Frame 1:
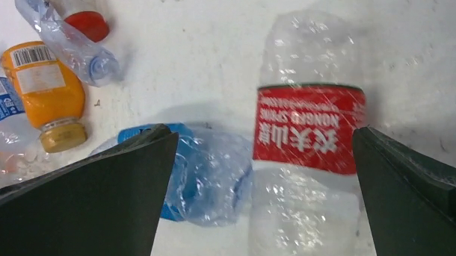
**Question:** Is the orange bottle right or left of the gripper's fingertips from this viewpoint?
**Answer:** left

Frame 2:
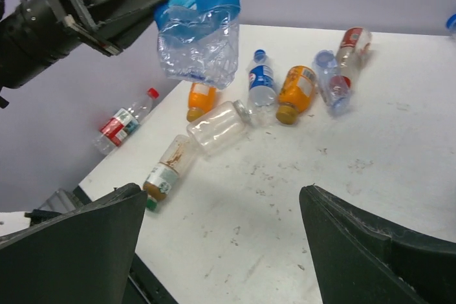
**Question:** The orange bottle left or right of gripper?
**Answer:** right

